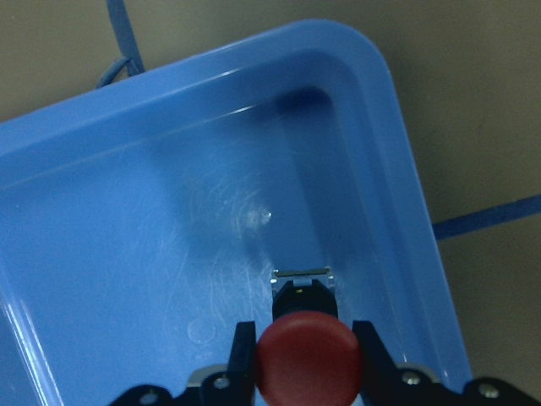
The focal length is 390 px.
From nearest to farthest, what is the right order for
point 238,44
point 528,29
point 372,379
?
point 372,379, point 238,44, point 528,29

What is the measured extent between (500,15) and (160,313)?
245mm

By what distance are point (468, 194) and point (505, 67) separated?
6.9 centimetres

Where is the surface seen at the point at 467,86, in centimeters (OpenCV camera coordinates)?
(10.3, -6.3, 20.7)

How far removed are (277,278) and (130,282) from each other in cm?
9.2

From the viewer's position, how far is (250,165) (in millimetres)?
210

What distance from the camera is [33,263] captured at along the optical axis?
224 millimetres

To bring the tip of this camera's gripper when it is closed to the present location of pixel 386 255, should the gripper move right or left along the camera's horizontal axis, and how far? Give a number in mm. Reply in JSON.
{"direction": "right", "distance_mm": 49}

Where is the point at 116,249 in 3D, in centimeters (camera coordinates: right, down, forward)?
(-8.9, 2.5, 22.2)

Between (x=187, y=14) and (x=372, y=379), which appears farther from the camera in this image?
(x=187, y=14)

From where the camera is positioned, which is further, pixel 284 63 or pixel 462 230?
pixel 462 230

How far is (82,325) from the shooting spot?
0.227 m

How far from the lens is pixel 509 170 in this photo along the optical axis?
211 mm

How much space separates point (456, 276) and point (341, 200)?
0.256ft

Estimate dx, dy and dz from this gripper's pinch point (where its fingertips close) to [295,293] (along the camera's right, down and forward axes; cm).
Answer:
(-0.3, -1.9, 0.7)

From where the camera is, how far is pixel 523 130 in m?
0.209

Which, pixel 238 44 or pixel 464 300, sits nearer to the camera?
pixel 238 44

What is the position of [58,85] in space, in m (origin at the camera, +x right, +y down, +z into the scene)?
(-0.118, -0.065, 0.215)

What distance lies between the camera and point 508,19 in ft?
0.667

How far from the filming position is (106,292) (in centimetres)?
22.5

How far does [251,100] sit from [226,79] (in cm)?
2.1

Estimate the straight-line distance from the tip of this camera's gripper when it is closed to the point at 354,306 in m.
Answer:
0.065

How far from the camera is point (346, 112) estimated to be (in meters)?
0.206

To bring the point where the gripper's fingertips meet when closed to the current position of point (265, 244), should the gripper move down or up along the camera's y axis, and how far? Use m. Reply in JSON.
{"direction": "up", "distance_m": 0.035}

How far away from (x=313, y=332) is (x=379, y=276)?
0.096 meters

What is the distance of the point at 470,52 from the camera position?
20.6cm

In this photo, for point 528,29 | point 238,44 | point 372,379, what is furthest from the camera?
point 528,29
